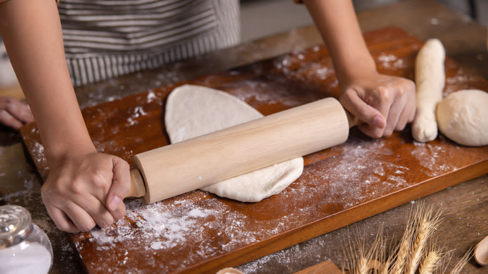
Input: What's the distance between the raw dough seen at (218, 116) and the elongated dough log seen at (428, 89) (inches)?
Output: About 10.2 inches
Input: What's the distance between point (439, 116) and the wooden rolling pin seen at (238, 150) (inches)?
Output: About 9.8 inches
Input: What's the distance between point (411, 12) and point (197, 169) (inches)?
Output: About 21.1 inches
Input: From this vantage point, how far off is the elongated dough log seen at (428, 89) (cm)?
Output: About 80.0 centimetres
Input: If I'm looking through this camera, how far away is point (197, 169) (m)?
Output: About 0.674 metres
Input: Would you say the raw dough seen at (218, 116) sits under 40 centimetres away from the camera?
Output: Nope
